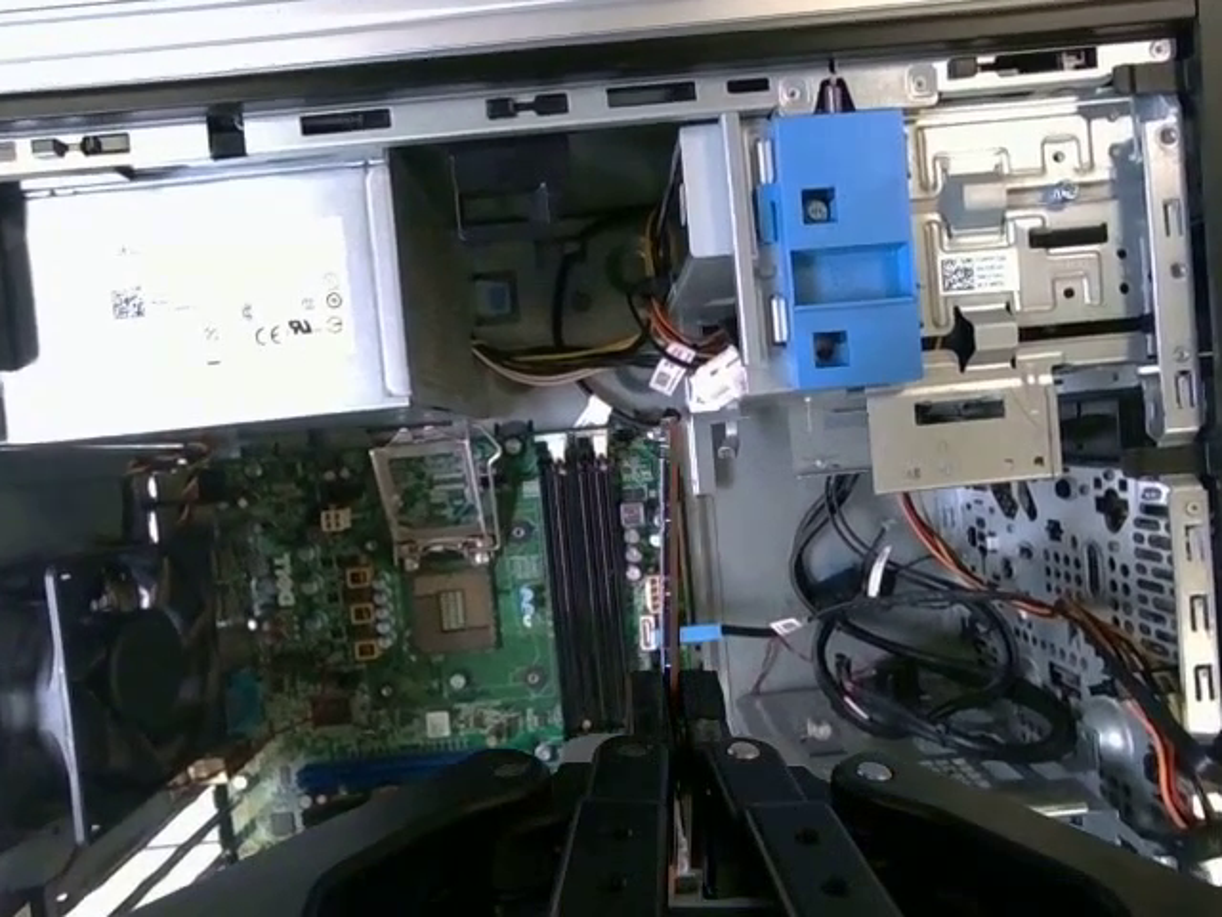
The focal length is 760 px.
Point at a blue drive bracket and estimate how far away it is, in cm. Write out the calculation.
Location: (833, 209)
Edges: (826, 115), (849, 387)
Apparent size = √((849 - 826)² + (387 - 115)²) = 273 px
Real size ≈ 8.1 cm
Depth = focal length · real size / apparent size = 760 · 8.1 / 273 = 22.5 cm
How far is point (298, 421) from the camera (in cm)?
25.6
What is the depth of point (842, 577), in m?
0.385
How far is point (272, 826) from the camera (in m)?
0.385
